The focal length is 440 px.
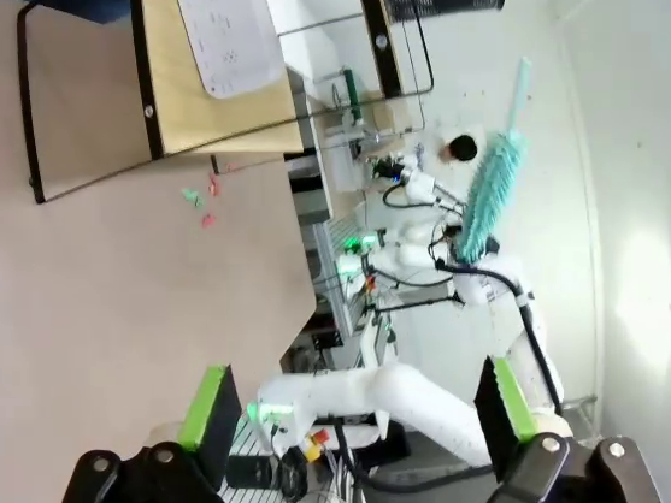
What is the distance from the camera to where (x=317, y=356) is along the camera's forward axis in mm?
2343

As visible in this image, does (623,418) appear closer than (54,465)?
No

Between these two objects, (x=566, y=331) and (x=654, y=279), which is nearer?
(x=654, y=279)

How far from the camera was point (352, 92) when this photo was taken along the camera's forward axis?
82.36 inches

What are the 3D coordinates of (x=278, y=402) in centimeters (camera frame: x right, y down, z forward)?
(-13.7, 36.4, 100.5)

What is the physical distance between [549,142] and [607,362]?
2.042m

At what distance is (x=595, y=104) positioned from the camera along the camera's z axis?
8.874 feet

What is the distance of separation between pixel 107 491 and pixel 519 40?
3.872 metres

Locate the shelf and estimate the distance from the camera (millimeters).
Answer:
[204,100], 381 millimeters

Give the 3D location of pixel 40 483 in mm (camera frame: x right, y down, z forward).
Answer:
(-259, 202, 281)

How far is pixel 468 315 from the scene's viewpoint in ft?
12.152

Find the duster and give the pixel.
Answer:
(487, 196)

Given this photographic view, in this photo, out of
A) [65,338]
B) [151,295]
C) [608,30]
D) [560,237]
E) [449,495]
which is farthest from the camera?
[560,237]

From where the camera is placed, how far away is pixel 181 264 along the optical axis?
1.923 ft

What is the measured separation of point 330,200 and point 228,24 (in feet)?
5.553

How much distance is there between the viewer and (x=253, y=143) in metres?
0.500

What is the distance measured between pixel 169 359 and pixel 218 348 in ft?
0.429

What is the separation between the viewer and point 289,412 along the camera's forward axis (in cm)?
99.8

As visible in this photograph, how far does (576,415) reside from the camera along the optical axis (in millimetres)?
3640
